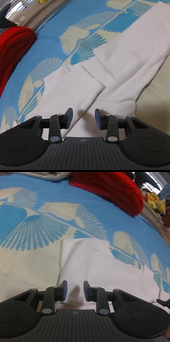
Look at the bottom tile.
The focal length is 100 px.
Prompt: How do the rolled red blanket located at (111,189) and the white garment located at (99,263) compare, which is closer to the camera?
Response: It looks like the white garment is nearer.

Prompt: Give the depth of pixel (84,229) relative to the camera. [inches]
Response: About 13.0 in from the camera.

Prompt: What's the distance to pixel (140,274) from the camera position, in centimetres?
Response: Roughly 36.5 cm.

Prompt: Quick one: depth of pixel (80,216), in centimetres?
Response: Maybe 35.5 cm.

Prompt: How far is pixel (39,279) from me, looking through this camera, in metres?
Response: I'd estimate 0.192 m.

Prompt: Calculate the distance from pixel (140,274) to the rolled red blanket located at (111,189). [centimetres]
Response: ~53.7 cm

